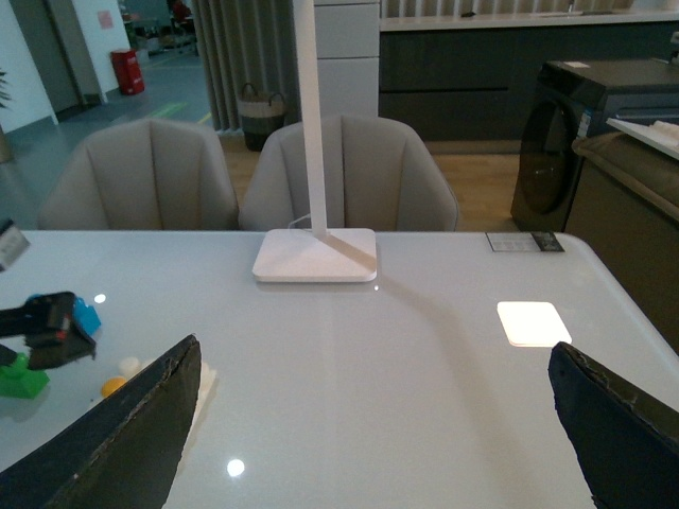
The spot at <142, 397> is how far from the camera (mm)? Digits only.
76

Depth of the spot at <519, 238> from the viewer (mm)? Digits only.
862

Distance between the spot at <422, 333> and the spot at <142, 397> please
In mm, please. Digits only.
585

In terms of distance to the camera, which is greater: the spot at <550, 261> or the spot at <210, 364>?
spot at <550, 261>

